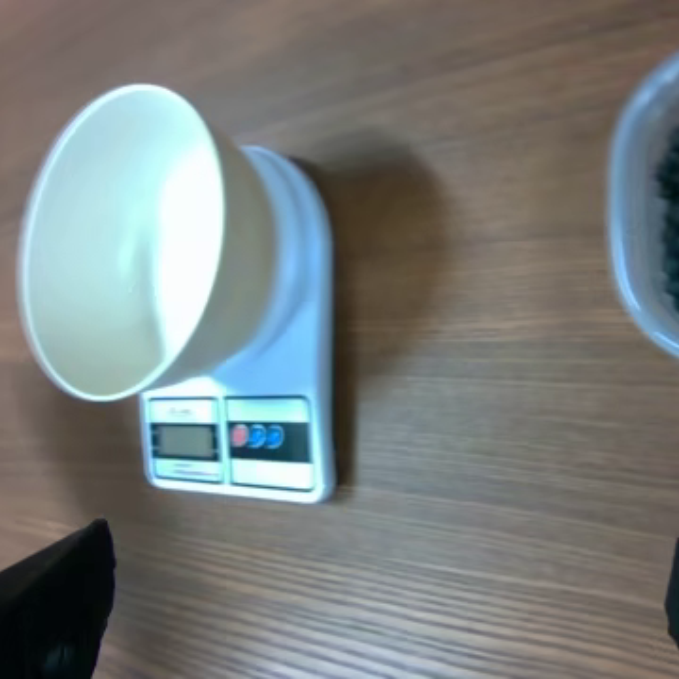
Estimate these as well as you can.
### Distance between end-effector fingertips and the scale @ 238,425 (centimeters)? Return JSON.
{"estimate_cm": 29.7}

